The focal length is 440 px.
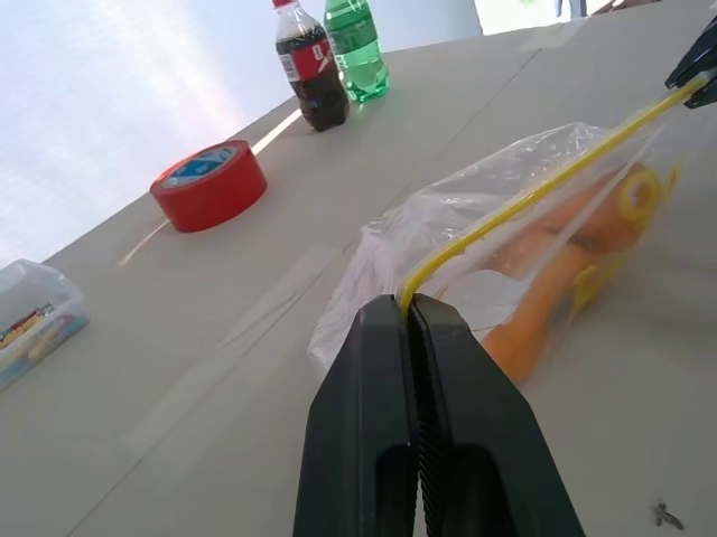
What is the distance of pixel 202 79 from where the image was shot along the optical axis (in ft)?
2.661

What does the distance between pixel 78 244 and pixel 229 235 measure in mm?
256

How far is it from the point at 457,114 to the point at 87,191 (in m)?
0.603

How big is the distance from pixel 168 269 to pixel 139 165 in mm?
461

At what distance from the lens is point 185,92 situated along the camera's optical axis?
31.23 inches

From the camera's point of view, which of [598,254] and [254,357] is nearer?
[598,254]

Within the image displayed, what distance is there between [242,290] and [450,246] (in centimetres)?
23.3

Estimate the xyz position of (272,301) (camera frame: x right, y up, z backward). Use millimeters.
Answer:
(-56, -19, -294)

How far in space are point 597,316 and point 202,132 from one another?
802 mm

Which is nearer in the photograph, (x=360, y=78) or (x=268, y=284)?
(x=268, y=284)

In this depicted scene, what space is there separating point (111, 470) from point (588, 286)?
0.250m

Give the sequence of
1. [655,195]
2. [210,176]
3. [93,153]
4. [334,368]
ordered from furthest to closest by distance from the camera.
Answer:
[93,153]
[210,176]
[655,195]
[334,368]

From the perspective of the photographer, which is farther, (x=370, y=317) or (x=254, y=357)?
(x=254, y=357)

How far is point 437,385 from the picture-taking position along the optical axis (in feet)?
0.220

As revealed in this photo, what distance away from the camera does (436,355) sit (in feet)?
0.235

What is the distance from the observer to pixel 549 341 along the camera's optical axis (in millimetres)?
190

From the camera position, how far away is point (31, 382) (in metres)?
0.323

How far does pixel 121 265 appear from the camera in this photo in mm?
436

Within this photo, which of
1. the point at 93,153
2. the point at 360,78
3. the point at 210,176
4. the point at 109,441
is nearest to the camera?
the point at 109,441

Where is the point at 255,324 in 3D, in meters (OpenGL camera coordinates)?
(-0.064, -0.033, -0.280)

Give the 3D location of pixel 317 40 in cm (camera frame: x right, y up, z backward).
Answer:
(-4.4, 25.4, -47.8)

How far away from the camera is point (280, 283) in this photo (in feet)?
1.008

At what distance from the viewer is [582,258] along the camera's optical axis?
184 millimetres
